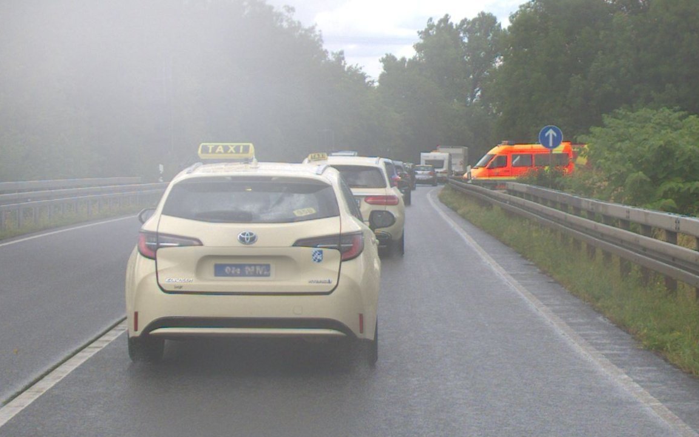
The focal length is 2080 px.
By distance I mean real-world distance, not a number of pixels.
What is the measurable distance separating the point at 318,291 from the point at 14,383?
2083 millimetres

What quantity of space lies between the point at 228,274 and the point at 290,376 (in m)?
0.81

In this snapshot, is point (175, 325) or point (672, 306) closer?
point (175, 325)

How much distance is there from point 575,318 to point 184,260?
680 centimetres

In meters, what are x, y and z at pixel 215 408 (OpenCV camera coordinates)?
(-0.84, 1.17, 12.97)

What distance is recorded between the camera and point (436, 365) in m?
15.1

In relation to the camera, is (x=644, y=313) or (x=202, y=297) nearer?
(x=202, y=297)

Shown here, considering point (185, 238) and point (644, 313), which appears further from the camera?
point (644, 313)

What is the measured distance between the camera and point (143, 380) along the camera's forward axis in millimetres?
13616

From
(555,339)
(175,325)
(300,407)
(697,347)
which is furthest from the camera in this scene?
(555,339)

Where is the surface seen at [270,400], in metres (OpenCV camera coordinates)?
(-0.48, 1.12, 12.89)

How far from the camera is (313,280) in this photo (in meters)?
13.6

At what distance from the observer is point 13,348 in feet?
52.3

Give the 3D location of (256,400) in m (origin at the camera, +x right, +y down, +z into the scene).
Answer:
(-0.57, 1.12, 12.93)

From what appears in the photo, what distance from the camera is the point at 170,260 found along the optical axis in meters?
13.6

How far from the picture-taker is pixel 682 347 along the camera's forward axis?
53.2ft

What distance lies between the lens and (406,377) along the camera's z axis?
14.2m

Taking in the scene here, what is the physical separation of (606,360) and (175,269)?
3788 millimetres

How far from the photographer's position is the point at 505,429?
462 inches

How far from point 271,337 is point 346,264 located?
2.26 ft

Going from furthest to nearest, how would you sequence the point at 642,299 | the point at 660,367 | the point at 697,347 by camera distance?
1. the point at 642,299
2. the point at 697,347
3. the point at 660,367

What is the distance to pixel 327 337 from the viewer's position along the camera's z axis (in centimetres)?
1354

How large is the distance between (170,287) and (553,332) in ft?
17.5
